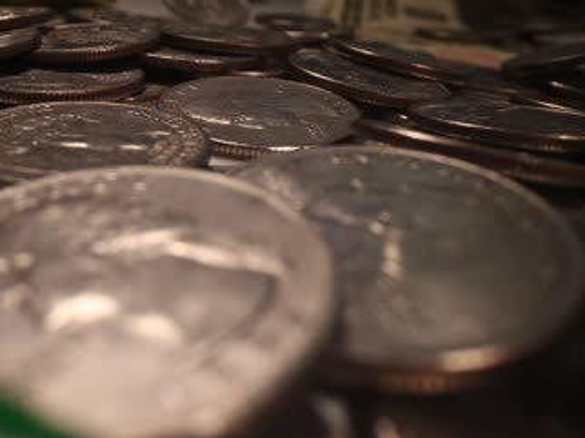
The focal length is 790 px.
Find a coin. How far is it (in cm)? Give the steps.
Location: (431, 264)
Opposite edges: (246, 166), (555, 333)
Size in pixels = √((555 - 246)² + (333 - 166)²) = 351 px
Actual size ≈ 2.4 cm
Distance = focal length · actual size / size in pixels = 790 · 2.4 / 351 = 5.4 cm
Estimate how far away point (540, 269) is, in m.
0.05
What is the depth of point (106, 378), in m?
0.04
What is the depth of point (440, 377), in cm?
4.7
